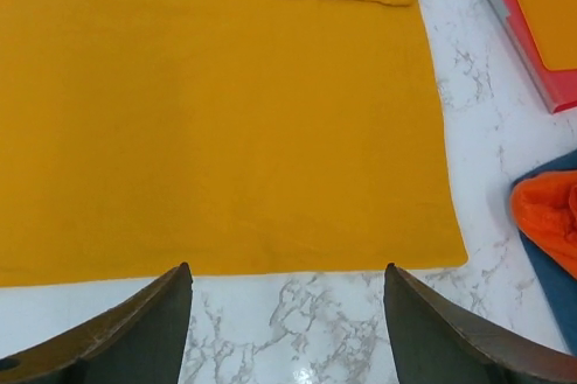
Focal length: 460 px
Could you work out how far sideways the hand must move to line up with the cloth at pixel (147, 103) (inches)? Reply in plain English.
4 inches to the left.

How much does the wrist need to advance for the fingertips to be even with the cloth at pixel (147, 103) (inches)? Reply in plain English.
8 inches ahead.

